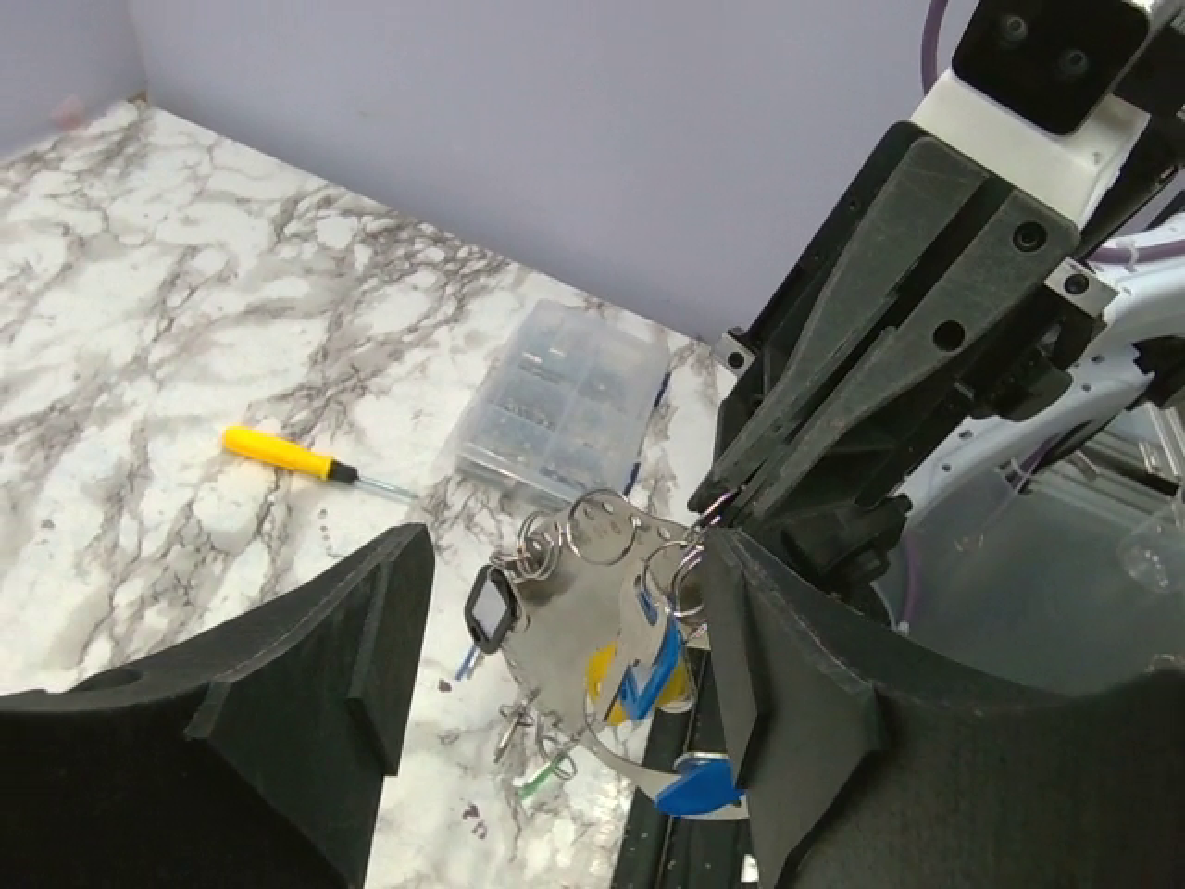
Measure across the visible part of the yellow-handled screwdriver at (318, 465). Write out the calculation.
True span ≈ 14.6 cm
Edge pixels: (224, 434), (415, 498)
Span in the image = √((415 − 224)² + (498 − 434)²) = 201 px
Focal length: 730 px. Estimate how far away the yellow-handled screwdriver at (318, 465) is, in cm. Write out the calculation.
Depth = focal length × true span / span in the image = 730 × 14.6 / 201 = 53.0 cm
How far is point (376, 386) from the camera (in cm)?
61.5
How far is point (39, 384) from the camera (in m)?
0.525
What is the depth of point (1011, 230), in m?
0.189
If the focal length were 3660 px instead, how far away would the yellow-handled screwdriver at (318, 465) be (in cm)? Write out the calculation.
Depth = focal length × true span / span in the image = 3660 × 14.6 / 201 = 265.9 cm
